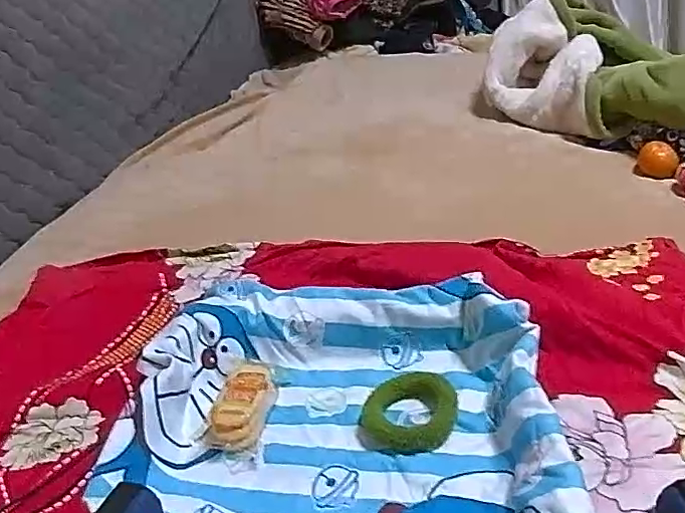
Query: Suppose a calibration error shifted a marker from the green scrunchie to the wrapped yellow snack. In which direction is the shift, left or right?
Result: left
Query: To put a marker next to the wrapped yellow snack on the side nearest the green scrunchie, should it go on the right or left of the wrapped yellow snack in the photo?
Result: right
